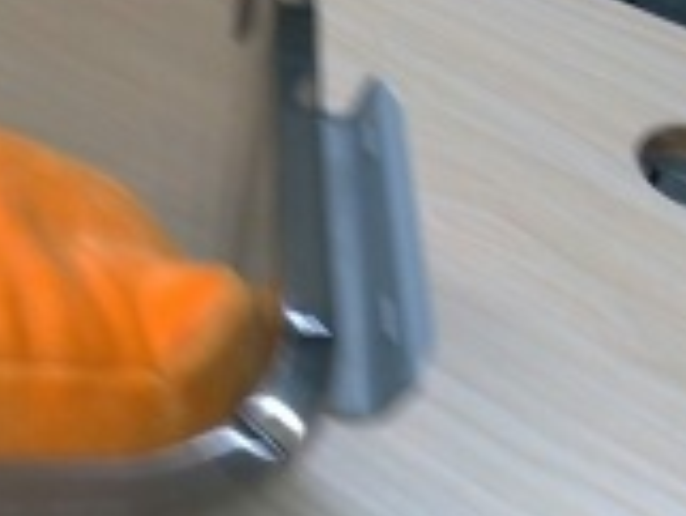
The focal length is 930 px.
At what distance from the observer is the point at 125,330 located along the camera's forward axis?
0.195 meters

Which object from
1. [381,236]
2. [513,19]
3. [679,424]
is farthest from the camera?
[513,19]

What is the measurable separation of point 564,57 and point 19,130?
0.257 metres

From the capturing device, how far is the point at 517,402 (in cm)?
31.5

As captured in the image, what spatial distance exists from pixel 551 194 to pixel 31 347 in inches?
9.69

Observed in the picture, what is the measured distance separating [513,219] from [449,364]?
0.074 meters

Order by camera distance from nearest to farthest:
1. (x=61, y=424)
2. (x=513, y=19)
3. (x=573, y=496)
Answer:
(x=61, y=424) → (x=573, y=496) → (x=513, y=19)

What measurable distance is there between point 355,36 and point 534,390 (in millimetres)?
192

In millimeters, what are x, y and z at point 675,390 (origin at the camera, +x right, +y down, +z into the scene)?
(110, 45, 326)

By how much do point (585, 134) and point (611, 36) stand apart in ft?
0.229

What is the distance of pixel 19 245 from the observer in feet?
0.629

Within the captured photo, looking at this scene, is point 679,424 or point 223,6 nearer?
point 223,6

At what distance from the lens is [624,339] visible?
0.337 metres

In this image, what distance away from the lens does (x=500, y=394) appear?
316 millimetres

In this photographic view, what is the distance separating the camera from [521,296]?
344mm

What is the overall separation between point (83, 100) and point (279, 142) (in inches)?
3.99

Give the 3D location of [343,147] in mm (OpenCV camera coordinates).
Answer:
(-1, -27, 232)

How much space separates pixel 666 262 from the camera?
1.187 ft

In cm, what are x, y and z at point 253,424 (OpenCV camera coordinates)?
(-1.5, 2.8, 15.2)

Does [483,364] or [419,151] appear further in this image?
[419,151]

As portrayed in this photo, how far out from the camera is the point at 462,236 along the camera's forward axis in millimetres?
359

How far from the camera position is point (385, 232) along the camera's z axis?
208 millimetres

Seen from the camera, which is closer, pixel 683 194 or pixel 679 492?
pixel 679 492
